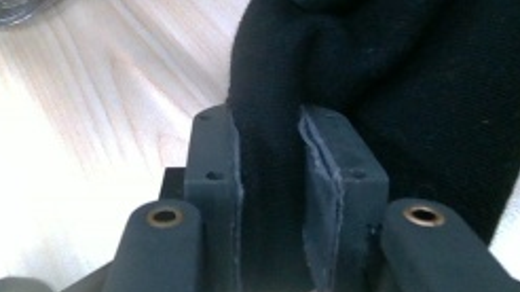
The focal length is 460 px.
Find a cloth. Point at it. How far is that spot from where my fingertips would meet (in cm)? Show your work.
Where the fingertips would meet: at (261, 141), depth ≈ 11.2 cm
Cloth: at (436, 64), depth ≈ 8.7 cm
Forward = object depth − fingertip depth = 8.7 − 11.2 = -2.5 cm
Right of the fingertips ≈ 3.1 cm
Down from the fingertips ≈ -1.6 cm
Distance = √(forward² + right² + down²) = √((-2.5)² + 3.1² + (-1.6)²) = 4.3 cm
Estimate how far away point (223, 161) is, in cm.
7.8
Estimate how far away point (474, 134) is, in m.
0.084
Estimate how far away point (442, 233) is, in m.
0.064
